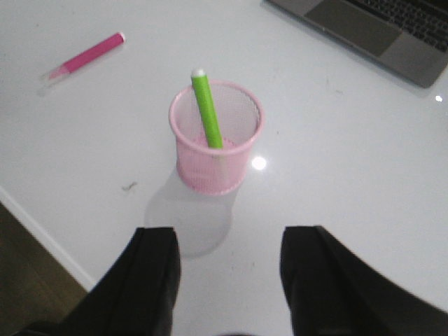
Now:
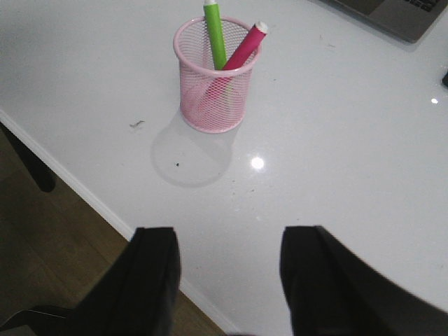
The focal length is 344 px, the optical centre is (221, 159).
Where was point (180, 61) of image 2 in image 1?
[176, 136]
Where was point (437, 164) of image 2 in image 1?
out of view
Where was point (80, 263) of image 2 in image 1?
hidden
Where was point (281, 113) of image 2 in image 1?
[283, 171]
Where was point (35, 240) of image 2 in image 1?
[32, 254]
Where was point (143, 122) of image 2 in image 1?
[136, 184]
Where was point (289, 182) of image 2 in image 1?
hidden
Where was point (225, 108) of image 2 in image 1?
[224, 175]
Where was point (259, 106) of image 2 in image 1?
[260, 162]
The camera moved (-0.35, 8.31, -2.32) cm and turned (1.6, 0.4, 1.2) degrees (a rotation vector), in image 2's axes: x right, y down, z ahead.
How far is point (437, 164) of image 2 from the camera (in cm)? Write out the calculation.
Same point in image 1: out of view, so can't triangulate
Depth by eye ≈ 41.5 cm
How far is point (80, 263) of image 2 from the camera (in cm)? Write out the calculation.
Same point in image 1: hidden, so can't triangulate
Depth by eye ≈ 106.6 cm
